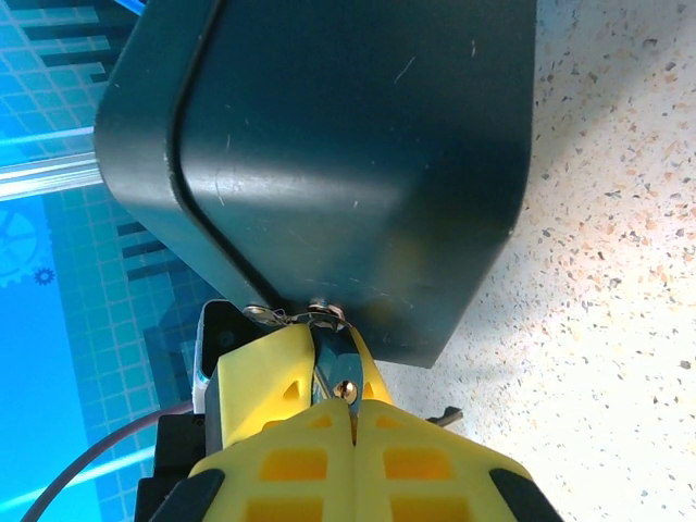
[INFO] nearer the camera, pixel x=589, y=61 or pixel x=250, y=108: pixel x=250, y=108
[INFO] nearer the camera, pixel x=65, y=72 or pixel x=644, y=293: pixel x=644, y=293
[INFO] nearer the camera, pixel x=619, y=295 or pixel x=337, y=158: pixel x=337, y=158
[INFO] pixel x=372, y=119 distance to camera: 6.9 cm
